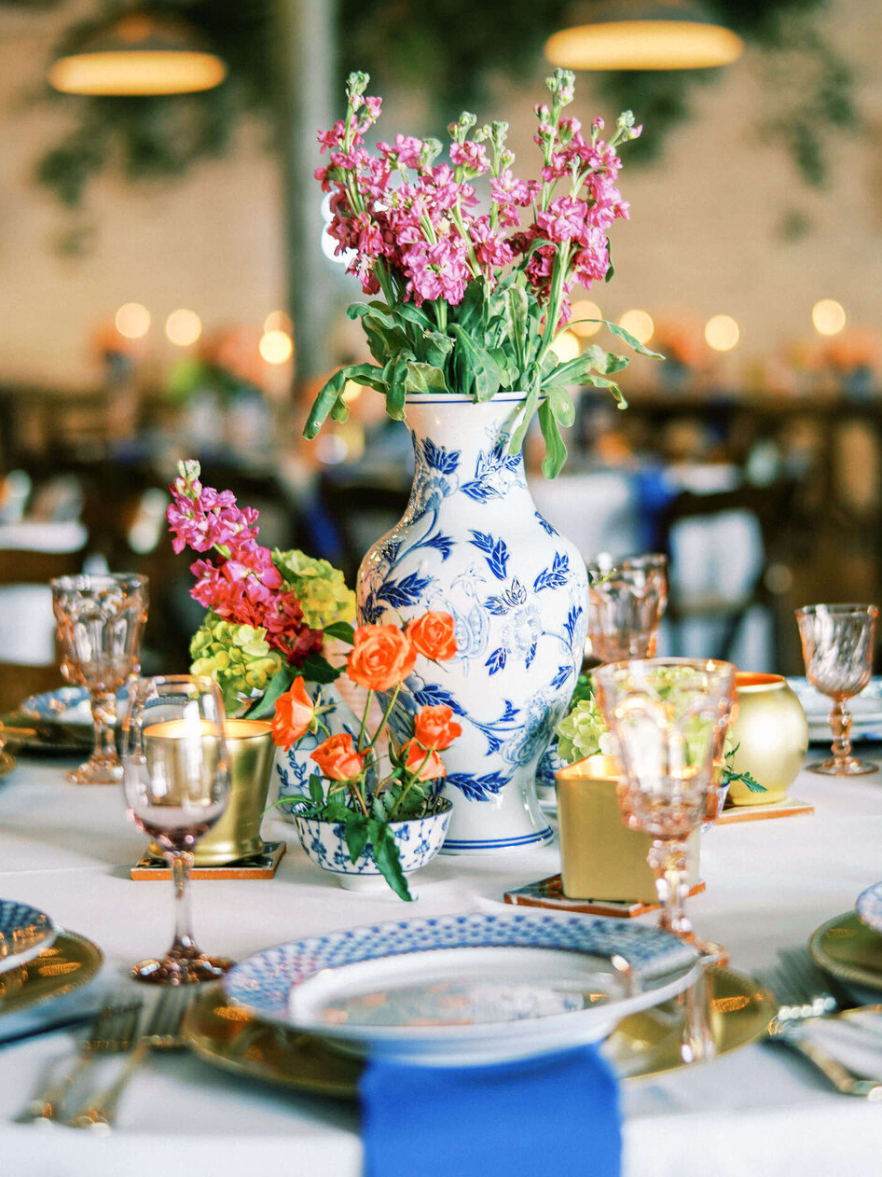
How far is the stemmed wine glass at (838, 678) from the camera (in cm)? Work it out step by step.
Edge pixels: (836, 604), (836, 776)
True span ≈ 16.3 cm
Span in the image = 776 - 604 = 172 px
Focal length ≈ 1700 px
Depth = focal length · true span / span in the image = 1700 · 16.3 / 172 = 161.1 cm
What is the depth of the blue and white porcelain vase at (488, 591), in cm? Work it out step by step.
Edge pixels: (454, 393), (454, 853)
True span ≈ 37.7 cm
Span in the image = 853 - 393 = 460 px
Depth = focal length · true span / span in the image = 1700 · 37.7 / 460 = 139.3 cm
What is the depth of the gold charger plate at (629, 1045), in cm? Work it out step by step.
Edge pixels: (183, 1041), (772, 1019)
True span ≈ 32.5 cm
Span in the image = √((772 - 183)² + (1041 - 1019)²) = 589 px
Depth = focal length · true span / span in the image = 1700 · 32.5 / 589 = 93.8 cm
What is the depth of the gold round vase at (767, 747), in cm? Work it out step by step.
Edge pixels: (766, 673), (766, 803)
True span ≈ 11.0 cm
Span in the image = 803 - 673 = 130 px
Depth = focal length · true span / span in the image = 1700 · 11.0 / 130 = 143.8 cm
